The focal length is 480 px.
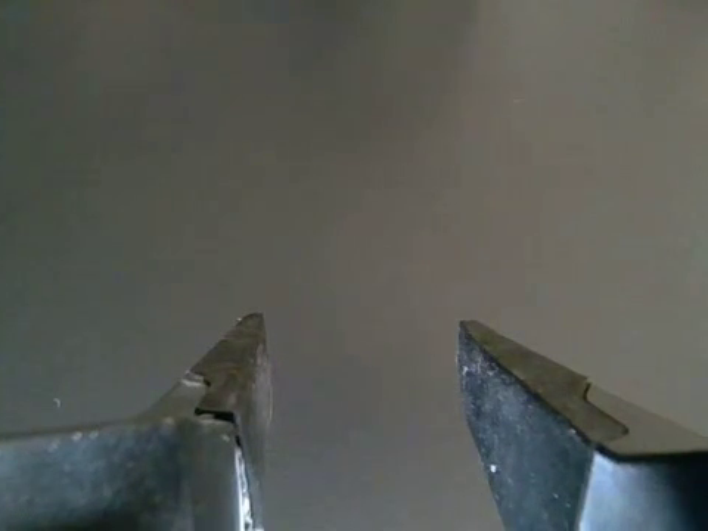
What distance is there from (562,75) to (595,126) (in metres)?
0.032

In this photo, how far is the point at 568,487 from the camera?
2.41 inches

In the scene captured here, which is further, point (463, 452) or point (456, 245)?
point (456, 245)

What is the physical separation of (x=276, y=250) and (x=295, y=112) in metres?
0.073

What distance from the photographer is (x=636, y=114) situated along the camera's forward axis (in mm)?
244

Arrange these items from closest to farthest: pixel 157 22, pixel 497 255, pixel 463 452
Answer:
pixel 463 452 → pixel 497 255 → pixel 157 22

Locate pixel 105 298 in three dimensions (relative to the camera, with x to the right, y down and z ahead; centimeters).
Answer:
(-11.6, 1.5, 21.8)

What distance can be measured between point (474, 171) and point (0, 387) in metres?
0.241

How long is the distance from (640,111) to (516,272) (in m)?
0.108

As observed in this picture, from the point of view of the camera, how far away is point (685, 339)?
0.716ft

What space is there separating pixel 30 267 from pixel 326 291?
0.467 ft

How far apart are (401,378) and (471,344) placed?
125 millimetres

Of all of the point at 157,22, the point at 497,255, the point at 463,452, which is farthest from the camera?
the point at 157,22

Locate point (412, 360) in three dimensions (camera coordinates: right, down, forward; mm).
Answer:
(26, 42, 214)

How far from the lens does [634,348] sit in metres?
0.217

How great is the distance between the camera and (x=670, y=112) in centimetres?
24.5

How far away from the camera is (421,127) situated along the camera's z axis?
24.1cm

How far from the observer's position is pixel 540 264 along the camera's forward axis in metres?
0.225

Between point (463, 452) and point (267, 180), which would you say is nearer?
point (463, 452)

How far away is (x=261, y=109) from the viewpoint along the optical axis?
24.2 cm

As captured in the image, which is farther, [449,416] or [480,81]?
[480,81]

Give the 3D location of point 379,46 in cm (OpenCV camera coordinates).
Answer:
(1.3, -11.5, 25.2)

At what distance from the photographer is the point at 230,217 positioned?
0.750ft
